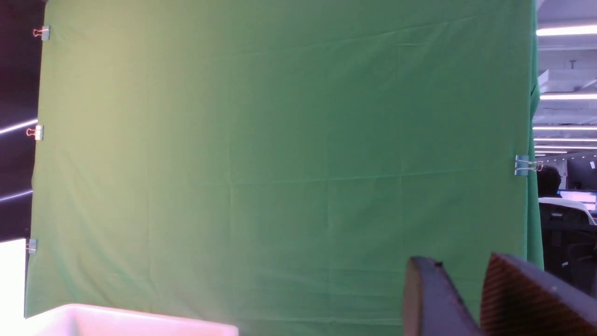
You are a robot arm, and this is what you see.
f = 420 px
Q: Estimate the real-world distance between the surface at column 12, row 103 and the surface at column 135, row 269.
[a] 34.2 cm
[b] 48.9 cm
A: b
Q: From this vantage point, how far off is the surface at column 347, row 102?
[a] 73.7 cm
[b] 33.7 cm
[c] 15.4 cm
A: a
Q: How far away from the viewer does the surface at column 45, row 160 sit?
[a] 47.8 cm
[b] 24.7 cm
[c] 12.8 cm
[d] 92.4 cm
A: d
Q: Okay, the surface at column 493, row 92 versus the surface at column 135, row 269: which one's closer to the camera?
[a] the surface at column 493, row 92
[b] the surface at column 135, row 269
A: a
Q: Is the surface at column 12, row 103 or the surface at column 267, row 114 the nearer one?
[a] the surface at column 12, row 103
[b] the surface at column 267, row 114
A: b
Q: How far away does the surface at column 461, row 159 sit from the point where this was shot?
[a] 16.6 cm
[b] 33.8 cm
[c] 8.1 cm
[d] 68.7 cm
A: d
Q: Using depth, how far is the surface at column 45, row 160 from the surface at column 347, row 102?
[a] 38.4 cm
[b] 67.2 cm
[c] 117.6 cm
[d] 21.9 cm
A: b
Q: How far is the surface at column 493, row 92 from the surface at column 267, row 114?
[a] 176.7 cm
[b] 82.3 cm
[c] 379.4 cm
[d] 38.3 cm
A: d
